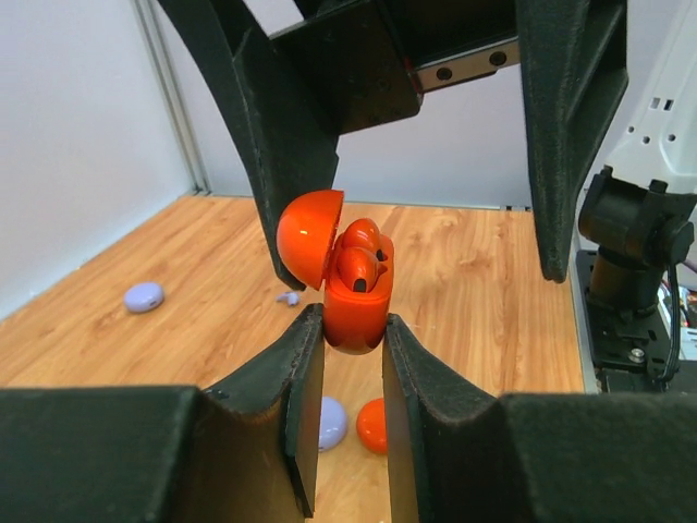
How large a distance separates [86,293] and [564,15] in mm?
670

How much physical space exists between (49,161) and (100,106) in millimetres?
137

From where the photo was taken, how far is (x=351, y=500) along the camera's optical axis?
1.048ft

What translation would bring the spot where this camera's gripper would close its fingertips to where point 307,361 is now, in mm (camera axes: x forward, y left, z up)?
(-53, 10, -3)

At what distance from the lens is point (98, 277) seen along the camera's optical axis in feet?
2.078

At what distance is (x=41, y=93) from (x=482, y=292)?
2.247ft

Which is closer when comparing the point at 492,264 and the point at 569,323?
the point at 569,323

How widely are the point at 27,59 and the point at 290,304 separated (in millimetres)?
517

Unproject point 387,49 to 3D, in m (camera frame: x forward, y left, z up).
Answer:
(0.148, -0.011, 0.076)

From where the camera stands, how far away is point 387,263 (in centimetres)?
13.6

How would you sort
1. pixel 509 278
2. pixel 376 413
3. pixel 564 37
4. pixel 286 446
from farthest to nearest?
1. pixel 509 278
2. pixel 376 413
3. pixel 564 37
4. pixel 286 446

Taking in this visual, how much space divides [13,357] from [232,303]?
260mm

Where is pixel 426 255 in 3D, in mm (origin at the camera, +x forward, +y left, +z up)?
(592, -99, 14)

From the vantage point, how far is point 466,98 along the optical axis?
2.267 ft

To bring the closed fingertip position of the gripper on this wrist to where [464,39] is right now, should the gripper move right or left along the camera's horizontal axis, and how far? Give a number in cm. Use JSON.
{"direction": "right", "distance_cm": 4.1}

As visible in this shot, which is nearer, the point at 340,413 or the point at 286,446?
the point at 286,446

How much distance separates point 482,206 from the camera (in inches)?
29.86

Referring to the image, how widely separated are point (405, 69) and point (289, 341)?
0.355 feet

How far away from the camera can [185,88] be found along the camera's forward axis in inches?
33.03

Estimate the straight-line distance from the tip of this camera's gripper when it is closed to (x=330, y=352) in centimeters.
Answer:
31.5

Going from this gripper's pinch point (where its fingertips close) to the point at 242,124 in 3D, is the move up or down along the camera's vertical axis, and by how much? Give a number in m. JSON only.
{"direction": "up", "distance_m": 0.064}

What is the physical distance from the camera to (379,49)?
14.9 centimetres

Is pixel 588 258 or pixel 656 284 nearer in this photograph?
pixel 656 284

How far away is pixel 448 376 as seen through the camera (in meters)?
0.088

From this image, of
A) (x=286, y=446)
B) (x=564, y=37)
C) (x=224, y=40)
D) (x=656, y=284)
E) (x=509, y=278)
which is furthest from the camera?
(x=509, y=278)

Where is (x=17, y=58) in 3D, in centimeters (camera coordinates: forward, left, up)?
(58.4, 46.8, 28.7)

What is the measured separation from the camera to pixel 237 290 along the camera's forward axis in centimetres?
56.8
